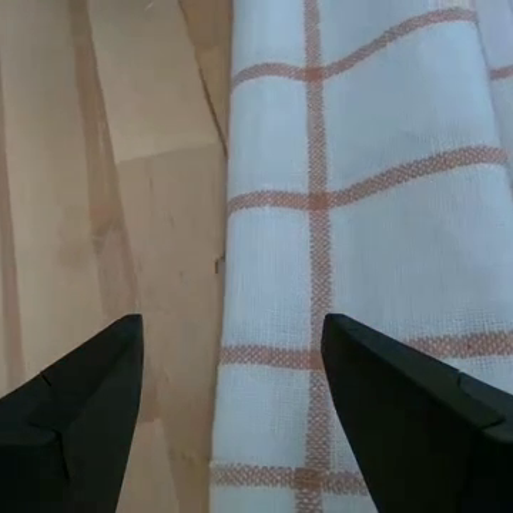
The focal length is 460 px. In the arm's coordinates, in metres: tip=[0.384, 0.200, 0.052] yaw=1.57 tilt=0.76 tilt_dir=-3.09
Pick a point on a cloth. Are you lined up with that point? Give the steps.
Cloth: at (403, 220)
Going straight down, the gripper lands at: (237, 371)
Error right in the image ~ 0.061 m
Error up in the image ~ 0.051 m
Image right, in the arm's axes = (cos(yaw), sin(yaw)) = (cos(1.57), sin(1.57)) = (0.001, 1.000)
Image up, in the arm's axes = (-sin(yaw), cos(yaw)) = (-1.000, 0.001)
Move = error right * image right + error up * image up = 0.061 * (0.001, 1.000) + 0.051 * (-1.000, 0.001) = (-0.051, 0.061) m
Goal = tip + move = (0.384, 0.200) + (-0.051, 0.061) = (0.333, 0.261) m
Length of the move = sqrt((-0.051)**2 + 0.061**2) = 0.080 m
Lined up (within 0.02 m)? 0.080 >= 0.02, so no
